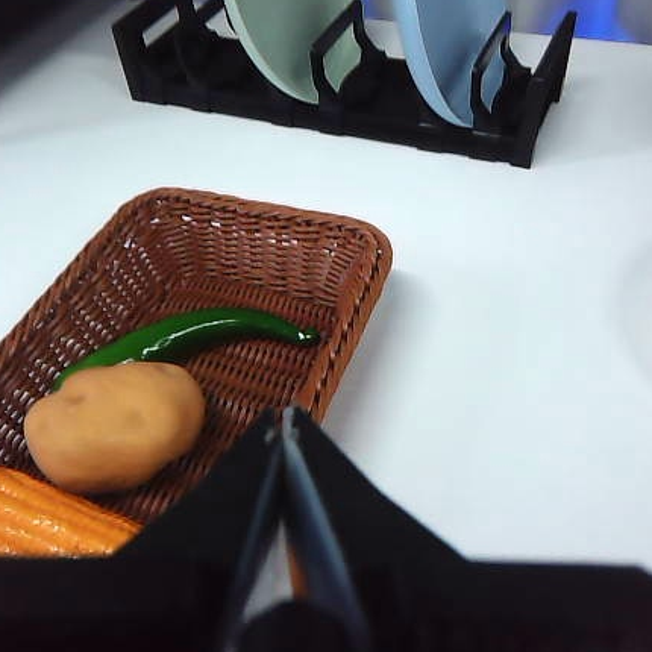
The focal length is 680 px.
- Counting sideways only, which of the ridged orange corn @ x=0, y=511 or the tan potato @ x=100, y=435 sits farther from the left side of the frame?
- the tan potato
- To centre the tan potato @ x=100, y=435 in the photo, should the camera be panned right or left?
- left
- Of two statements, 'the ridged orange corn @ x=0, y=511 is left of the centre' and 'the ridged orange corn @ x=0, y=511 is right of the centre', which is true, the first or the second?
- the first
